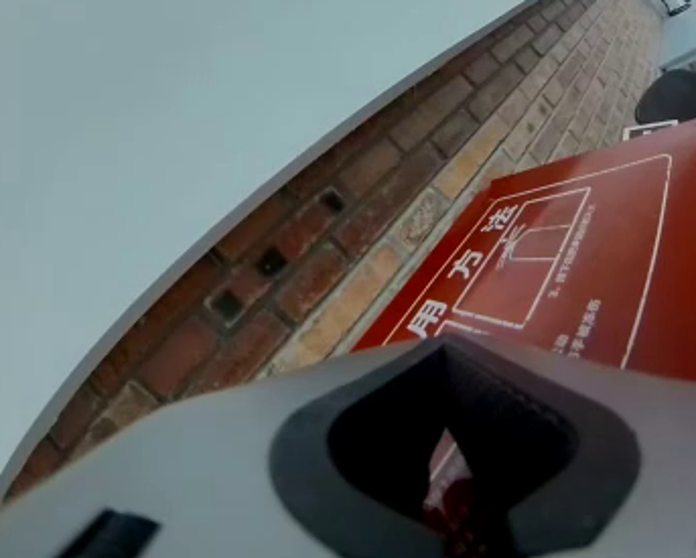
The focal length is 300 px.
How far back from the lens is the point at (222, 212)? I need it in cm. 27.6 centimetres.
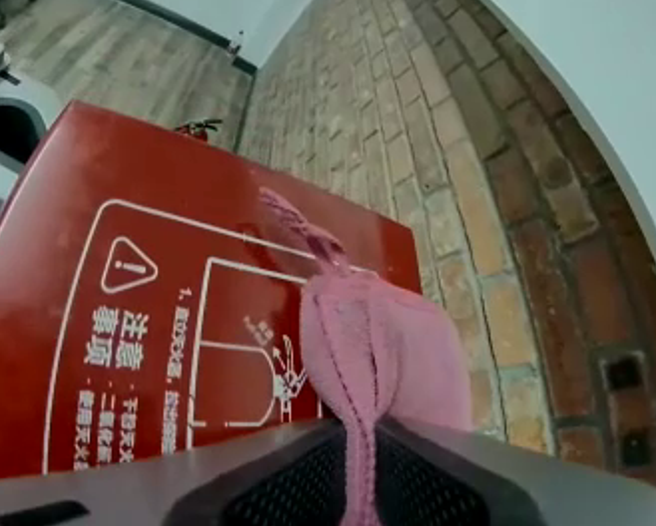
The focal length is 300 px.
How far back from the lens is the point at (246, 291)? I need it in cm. 10.9 centimetres.
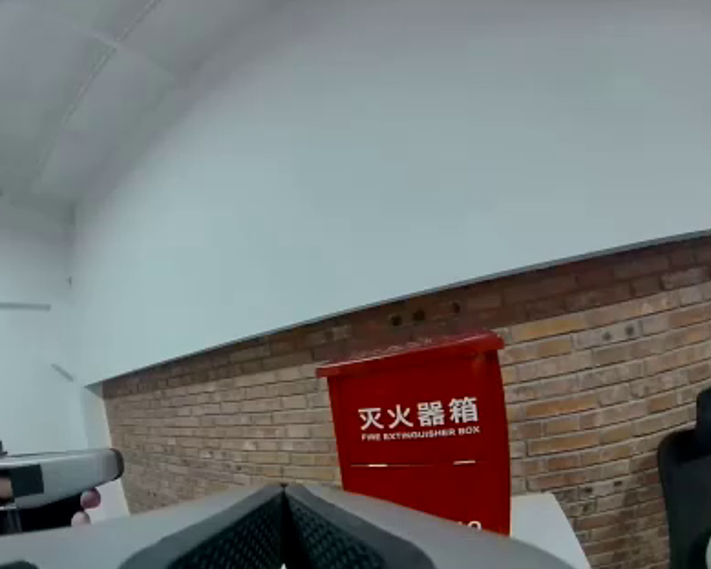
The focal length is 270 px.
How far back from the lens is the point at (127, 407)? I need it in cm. 137.3 centimetres.
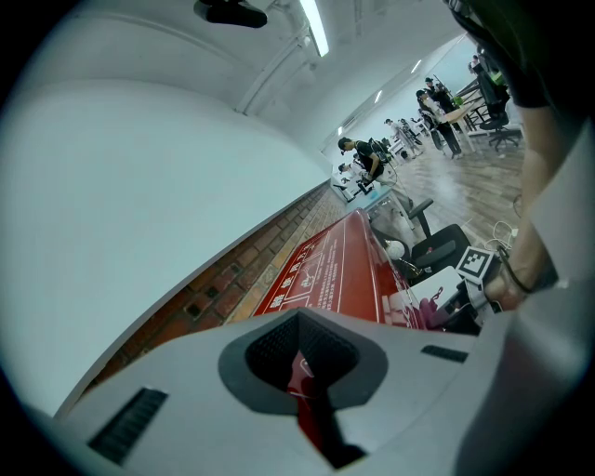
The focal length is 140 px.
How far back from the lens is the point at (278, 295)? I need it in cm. 20.8 centimetres.
